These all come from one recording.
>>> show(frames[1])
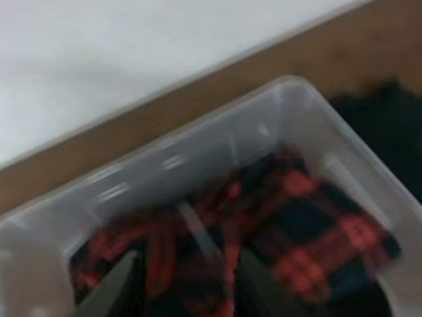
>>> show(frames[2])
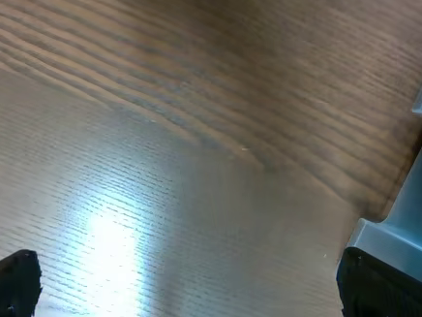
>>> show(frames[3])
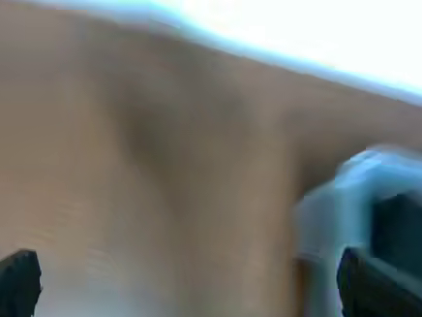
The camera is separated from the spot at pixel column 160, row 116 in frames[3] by 16.5 inches.
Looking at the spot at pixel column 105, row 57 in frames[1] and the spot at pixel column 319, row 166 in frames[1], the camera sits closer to the spot at pixel column 319, row 166 in frames[1].
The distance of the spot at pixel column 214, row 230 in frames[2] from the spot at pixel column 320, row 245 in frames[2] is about 4.0 inches.
